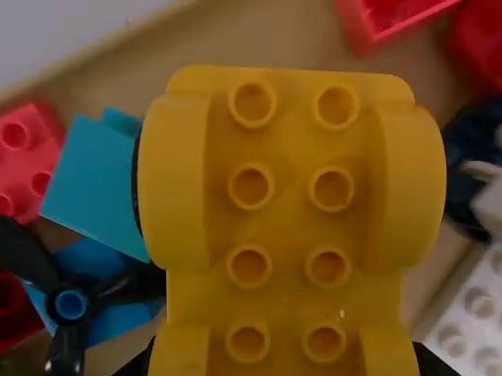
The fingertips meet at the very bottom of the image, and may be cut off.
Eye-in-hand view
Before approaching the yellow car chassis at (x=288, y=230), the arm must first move 0.0 inches right and 1.6 inches up.
